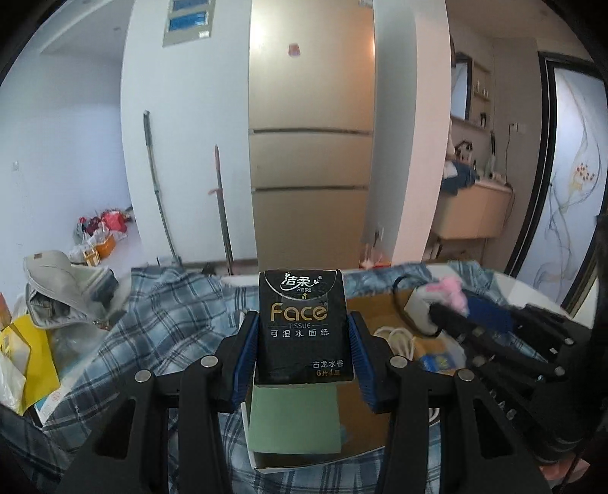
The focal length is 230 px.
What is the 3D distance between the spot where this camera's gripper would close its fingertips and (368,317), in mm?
201

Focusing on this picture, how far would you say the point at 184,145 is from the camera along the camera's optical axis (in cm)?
119.3

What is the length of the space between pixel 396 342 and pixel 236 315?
21.1 centimetres

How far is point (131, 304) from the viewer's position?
0.861ft

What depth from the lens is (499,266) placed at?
4.945ft

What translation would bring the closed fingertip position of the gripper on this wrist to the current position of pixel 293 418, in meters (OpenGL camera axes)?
(-0.008, -0.090, -0.018)

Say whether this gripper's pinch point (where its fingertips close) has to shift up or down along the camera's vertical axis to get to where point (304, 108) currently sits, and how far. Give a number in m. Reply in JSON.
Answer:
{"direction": "up", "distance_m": 0.612}

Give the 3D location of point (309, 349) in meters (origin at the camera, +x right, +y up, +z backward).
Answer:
(0.003, -0.044, -0.106)

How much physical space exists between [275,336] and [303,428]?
99 millimetres

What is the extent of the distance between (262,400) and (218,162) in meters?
1.099

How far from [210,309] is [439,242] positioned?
1961 millimetres

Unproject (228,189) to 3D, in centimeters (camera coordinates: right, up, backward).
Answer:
(-47.9, 42.9, -139.4)

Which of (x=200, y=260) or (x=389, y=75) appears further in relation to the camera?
(x=200, y=260)

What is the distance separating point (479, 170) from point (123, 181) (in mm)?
4139

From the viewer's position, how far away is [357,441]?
0.166 metres

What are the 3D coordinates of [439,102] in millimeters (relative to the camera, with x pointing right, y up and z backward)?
(698, 796, -856)

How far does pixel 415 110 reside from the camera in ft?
2.911

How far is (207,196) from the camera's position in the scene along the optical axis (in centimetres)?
139.5

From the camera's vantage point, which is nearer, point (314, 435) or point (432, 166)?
point (314, 435)

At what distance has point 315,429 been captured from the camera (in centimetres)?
14.2

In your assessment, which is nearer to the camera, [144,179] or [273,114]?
[273,114]

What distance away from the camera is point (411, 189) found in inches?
43.60

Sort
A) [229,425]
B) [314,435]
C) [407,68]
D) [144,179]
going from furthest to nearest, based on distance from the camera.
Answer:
[144,179], [407,68], [229,425], [314,435]

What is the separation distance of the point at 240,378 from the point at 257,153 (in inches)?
36.16

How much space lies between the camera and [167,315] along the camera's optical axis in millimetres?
267

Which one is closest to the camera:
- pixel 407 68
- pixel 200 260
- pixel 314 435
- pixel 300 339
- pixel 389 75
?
pixel 300 339

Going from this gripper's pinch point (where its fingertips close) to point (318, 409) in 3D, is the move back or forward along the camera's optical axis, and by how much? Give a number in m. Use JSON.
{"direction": "forward", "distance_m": 0.026}
